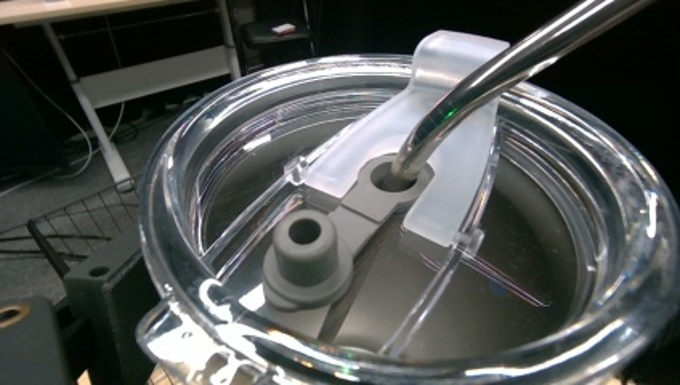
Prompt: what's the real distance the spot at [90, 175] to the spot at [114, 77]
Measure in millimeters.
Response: Approx. 485 millimeters

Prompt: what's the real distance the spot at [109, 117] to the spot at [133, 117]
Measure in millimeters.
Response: Approx. 171 millimeters

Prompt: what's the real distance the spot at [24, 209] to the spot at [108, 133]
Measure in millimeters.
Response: Approx. 540 millimeters

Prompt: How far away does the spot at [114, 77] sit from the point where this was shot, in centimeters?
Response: Approx. 165.4 centimeters

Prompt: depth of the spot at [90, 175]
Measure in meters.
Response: Approx. 1.662 meters

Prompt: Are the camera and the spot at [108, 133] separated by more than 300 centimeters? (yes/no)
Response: No

